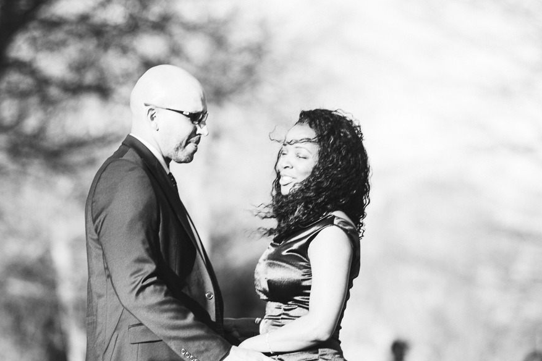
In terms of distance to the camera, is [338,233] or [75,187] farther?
[75,187]

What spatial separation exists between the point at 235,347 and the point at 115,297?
0.46 m

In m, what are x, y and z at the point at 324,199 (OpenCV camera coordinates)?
(0.20, 0.07, 4.41)

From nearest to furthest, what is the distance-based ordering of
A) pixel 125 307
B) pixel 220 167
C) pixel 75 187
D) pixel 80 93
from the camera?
1. pixel 125 307
2. pixel 80 93
3. pixel 75 187
4. pixel 220 167

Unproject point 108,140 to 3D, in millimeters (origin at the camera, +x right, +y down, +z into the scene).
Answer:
(-2308, -575, 16953)

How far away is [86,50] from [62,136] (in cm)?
219

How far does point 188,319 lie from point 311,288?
1.53ft

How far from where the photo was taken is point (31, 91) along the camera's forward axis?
612 inches

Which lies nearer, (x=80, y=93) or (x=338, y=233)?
(x=338, y=233)

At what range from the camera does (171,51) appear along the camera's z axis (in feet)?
49.8

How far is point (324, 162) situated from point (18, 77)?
12.0 meters

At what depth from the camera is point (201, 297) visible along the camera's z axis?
449cm

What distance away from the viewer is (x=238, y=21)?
55.0 ft

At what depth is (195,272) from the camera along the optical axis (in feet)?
14.7

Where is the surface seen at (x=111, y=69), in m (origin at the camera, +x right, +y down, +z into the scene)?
(-2.08, -1.45, 15.58)

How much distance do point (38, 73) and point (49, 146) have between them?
1.85 meters

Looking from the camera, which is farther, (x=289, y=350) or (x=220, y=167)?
(x=220, y=167)

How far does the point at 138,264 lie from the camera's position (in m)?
4.16

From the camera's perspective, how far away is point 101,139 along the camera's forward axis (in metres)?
16.9

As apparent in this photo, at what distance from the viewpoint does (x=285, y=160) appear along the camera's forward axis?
14.8 ft

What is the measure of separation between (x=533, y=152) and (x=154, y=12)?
40.2 ft

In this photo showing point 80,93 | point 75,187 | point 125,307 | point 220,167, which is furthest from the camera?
point 220,167

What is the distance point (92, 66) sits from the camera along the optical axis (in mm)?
15302
